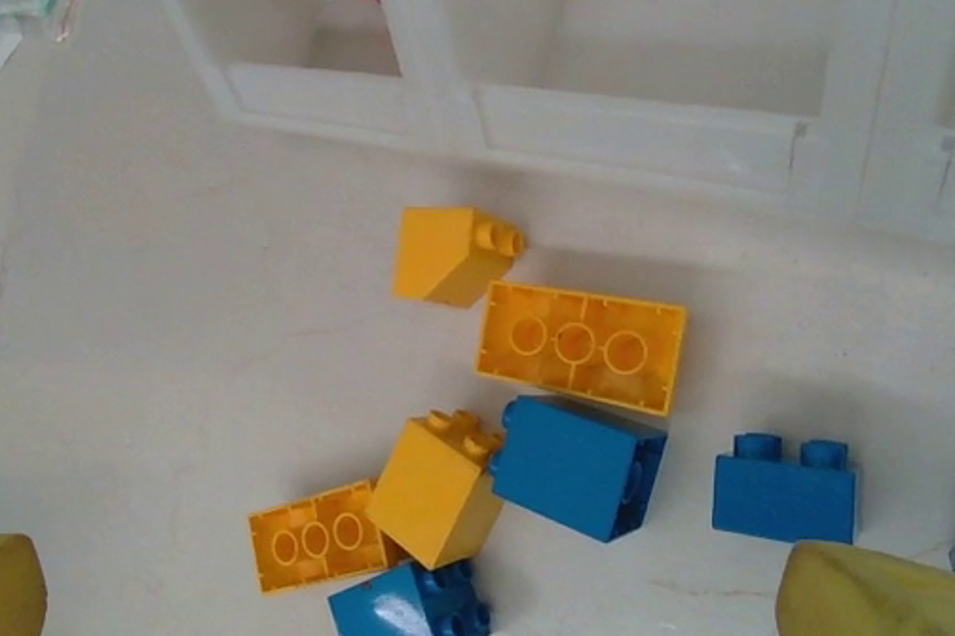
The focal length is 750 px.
Comparing the yellow brick at (435, 505) and the blue lego at (766, 496), the object at the smaller distance from the gripper's fingertips is the blue lego.
the location of the blue lego at (766, 496) relative to the blue block at (407, 619), in camera left/right, up/down, forward/back: 8.9 centimetres right, 5.4 centimetres up and 5.6 centimetres back
